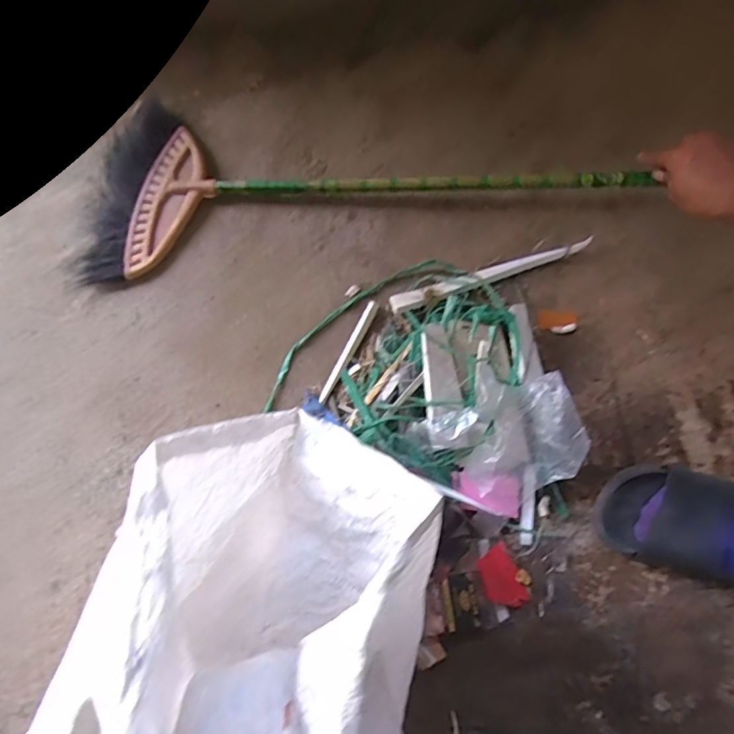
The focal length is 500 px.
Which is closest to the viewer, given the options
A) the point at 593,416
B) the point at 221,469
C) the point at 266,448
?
the point at 221,469

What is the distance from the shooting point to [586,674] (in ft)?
1.96

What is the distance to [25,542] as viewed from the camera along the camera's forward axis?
64.3 cm

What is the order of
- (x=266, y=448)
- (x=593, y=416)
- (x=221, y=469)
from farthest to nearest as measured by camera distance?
1. (x=593, y=416)
2. (x=266, y=448)
3. (x=221, y=469)

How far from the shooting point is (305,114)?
28.67 inches

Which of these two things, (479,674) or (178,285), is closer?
(479,674)

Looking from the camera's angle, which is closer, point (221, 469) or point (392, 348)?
point (221, 469)

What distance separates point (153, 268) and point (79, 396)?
7.86 inches

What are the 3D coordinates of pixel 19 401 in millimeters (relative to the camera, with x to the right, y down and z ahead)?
(-466, 47, 673)

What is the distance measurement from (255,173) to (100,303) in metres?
0.28

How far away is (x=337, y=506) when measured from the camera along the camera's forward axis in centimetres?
54.0

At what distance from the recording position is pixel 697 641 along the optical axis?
0.59 metres

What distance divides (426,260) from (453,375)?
16.9cm

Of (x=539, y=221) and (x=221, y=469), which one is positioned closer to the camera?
(x=221, y=469)

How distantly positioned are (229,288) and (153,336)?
0.394ft

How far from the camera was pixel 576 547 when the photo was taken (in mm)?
617

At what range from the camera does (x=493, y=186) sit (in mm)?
671

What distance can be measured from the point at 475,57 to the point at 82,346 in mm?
685

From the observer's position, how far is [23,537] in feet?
2.11

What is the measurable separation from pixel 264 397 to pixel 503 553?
362 mm

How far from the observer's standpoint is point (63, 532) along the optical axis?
64.6 centimetres

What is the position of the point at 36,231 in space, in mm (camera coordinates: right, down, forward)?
(-468, -192, 711)

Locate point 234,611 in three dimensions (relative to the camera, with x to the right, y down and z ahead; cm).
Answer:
(-16.1, 29.7, 61.1)
